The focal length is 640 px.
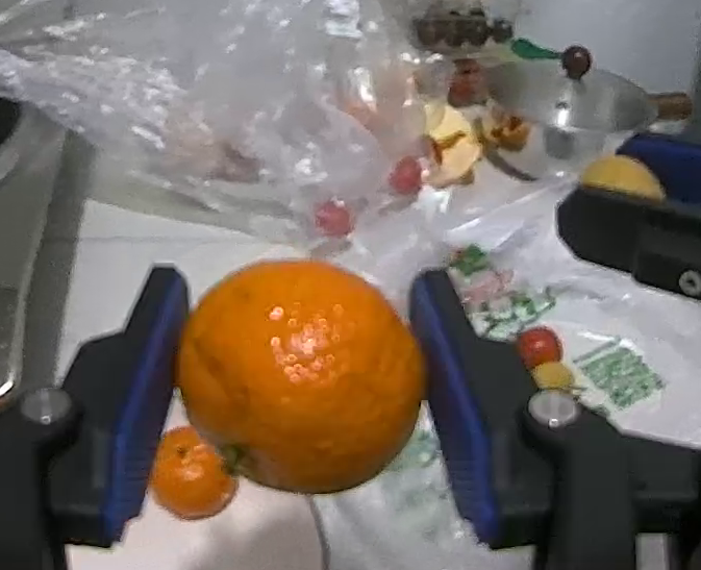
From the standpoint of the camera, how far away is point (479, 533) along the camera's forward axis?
7.8 cm

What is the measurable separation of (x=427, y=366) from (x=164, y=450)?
18.6 cm

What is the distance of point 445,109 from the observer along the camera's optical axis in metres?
0.600

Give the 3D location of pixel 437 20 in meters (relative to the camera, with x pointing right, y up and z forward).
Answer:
(0.095, 0.269, 0.615)

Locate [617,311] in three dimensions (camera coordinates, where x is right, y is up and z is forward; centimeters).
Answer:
(17.7, -2.5, 40.2)

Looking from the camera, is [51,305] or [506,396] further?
[51,305]

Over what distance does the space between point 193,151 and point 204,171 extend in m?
0.016

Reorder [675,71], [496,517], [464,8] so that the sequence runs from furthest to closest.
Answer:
[675,71], [464,8], [496,517]

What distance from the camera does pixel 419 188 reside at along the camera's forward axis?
480mm

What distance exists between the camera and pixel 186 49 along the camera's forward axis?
1.161ft

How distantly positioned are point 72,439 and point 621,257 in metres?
0.114

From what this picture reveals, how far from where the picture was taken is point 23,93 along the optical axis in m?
0.385

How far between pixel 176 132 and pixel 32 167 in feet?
0.358

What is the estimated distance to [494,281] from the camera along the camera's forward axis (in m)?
0.395

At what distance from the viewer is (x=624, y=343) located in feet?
1.256

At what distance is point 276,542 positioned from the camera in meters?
0.258

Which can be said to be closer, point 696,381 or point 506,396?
point 506,396

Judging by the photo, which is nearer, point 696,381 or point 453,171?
point 696,381

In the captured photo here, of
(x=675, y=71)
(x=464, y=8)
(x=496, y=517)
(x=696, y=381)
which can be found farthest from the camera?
(x=675, y=71)

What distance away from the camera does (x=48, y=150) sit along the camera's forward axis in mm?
377

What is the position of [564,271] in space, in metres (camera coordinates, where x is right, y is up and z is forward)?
(0.144, 0.004, 0.417)

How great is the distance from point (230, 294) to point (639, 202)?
0.282 ft
